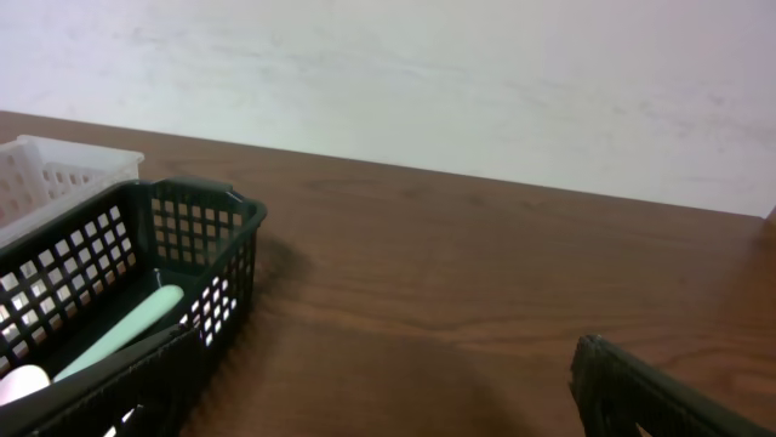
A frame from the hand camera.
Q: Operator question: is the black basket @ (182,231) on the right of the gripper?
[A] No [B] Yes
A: [A] No
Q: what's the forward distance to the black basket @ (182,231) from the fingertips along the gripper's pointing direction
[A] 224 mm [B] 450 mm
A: [A] 224 mm
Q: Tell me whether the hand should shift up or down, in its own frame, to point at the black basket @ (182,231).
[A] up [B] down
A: [B] down
